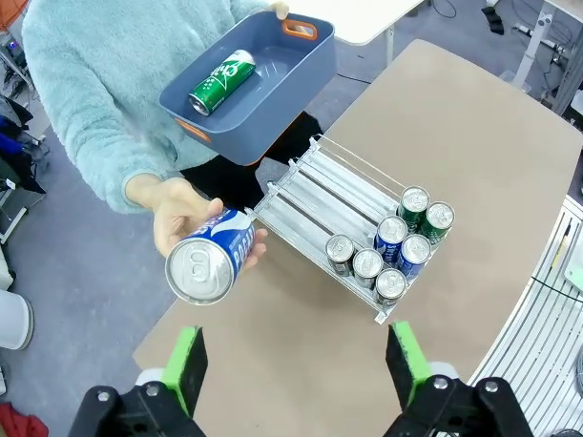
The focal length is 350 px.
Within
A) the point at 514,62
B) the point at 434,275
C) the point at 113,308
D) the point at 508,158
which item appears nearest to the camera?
the point at 434,275

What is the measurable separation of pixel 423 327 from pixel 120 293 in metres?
1.68

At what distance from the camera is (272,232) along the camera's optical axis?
2.493 feet

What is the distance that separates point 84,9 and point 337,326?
0.77 meters

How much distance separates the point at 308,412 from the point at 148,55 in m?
0.75

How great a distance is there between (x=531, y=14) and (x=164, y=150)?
3222mm

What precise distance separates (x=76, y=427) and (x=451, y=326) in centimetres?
68.2

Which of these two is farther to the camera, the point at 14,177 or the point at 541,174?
the point at 14,177

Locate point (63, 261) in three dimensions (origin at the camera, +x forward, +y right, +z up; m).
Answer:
(1.892, -1.491, -0.277)

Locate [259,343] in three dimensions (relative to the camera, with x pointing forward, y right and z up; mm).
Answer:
(673, -67, -257)

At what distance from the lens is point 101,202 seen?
2023mm

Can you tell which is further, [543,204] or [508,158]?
[508,158]

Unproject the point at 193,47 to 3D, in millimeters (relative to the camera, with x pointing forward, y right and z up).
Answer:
(596, -192, 334)

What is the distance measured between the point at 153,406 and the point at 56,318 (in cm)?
226.2

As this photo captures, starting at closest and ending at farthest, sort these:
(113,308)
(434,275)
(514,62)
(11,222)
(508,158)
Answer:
1. (434,275)
2. (508,158)
3. (113,308)
4. (514,62)
5. (11,222)

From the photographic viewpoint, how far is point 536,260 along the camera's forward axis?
622 millimetres

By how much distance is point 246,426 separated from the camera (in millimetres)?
609

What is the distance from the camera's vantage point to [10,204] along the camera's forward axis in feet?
7.20

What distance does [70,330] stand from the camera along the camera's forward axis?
1699 millimetres

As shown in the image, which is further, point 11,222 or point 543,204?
point 11,222

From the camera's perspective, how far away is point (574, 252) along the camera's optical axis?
2.336ft

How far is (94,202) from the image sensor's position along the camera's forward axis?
2.03 m

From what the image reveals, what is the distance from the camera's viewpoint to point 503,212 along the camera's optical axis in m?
0.68
